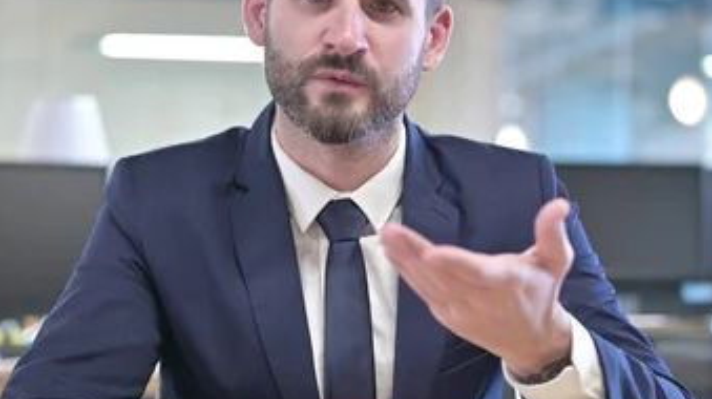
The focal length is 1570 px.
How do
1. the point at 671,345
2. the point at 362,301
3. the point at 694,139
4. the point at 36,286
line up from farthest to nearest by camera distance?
the point at 694,139
the point at 36,286
the point at 671,345
the point at 362,301

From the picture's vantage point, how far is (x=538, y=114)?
11291 millimetres

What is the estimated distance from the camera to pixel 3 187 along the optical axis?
4187mm

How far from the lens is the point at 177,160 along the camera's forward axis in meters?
1.94

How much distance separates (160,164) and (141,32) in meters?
8.83

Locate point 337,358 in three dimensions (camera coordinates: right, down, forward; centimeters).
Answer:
(-2, 18, 182)

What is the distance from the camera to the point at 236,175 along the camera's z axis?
1910 mm

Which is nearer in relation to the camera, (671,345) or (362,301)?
(362,301)

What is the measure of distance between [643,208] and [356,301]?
2733 mm

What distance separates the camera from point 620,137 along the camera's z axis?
33.8ft

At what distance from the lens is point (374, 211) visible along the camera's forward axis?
1.91 metres

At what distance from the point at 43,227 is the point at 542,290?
3.01 metres

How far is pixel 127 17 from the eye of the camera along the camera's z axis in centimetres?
1060

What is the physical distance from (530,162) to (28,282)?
2.47 meters

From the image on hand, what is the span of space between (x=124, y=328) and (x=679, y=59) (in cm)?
805

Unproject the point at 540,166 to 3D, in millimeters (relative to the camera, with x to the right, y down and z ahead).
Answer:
(236, -42, 2004)

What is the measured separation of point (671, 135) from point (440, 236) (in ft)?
26.0

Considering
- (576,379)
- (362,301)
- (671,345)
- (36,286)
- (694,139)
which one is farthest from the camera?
(694,139)

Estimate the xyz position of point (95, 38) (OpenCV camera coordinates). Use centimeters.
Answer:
(-173, -107, 1057)

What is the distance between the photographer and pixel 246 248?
1.84 metres

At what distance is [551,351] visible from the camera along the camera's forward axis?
5.01 ft

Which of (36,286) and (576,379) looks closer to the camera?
(576,379)
